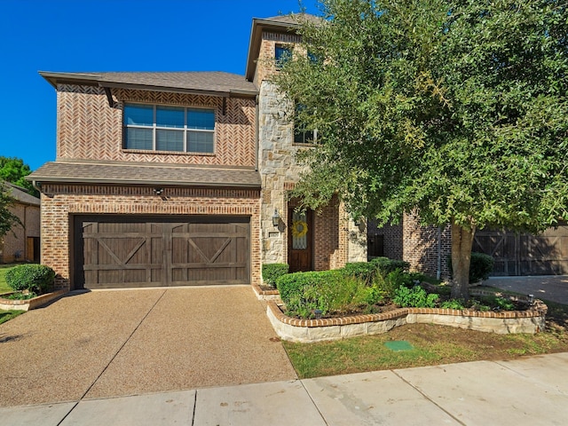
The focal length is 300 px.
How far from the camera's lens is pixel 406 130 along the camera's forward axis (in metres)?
4.59

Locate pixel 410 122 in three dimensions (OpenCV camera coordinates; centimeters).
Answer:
(194, -138, 457)

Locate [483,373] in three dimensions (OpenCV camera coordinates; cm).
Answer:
(274, 220, 410)

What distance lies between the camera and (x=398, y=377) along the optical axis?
3.97 m

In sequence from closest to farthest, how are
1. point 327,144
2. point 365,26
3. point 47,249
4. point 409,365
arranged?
point 409,365 → point 365,26 → point 327,144 → point 47,249

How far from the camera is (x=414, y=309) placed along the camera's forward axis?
597 cm

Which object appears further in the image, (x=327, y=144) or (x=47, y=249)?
(x=47, y=249)

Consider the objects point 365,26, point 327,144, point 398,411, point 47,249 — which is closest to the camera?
point 398,411

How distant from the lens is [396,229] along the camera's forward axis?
1412 cm

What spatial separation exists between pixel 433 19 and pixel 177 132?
8.46 meters

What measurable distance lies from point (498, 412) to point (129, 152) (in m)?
11.0

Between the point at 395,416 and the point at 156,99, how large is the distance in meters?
10.8

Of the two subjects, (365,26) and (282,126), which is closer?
(365,26)

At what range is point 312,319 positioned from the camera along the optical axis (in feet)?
17.1

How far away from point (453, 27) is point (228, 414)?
6084mm

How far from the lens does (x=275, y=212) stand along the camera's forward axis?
974 centimetres

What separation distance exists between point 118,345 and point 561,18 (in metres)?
8.53

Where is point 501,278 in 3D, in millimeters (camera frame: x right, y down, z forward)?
(8215, 2460, 11242)

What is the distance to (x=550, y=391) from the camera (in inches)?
143

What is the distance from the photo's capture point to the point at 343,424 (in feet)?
9.89

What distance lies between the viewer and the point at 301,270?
11.5 m

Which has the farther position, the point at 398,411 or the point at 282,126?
the point at 282,126

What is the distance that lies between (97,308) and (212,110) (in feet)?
23.5
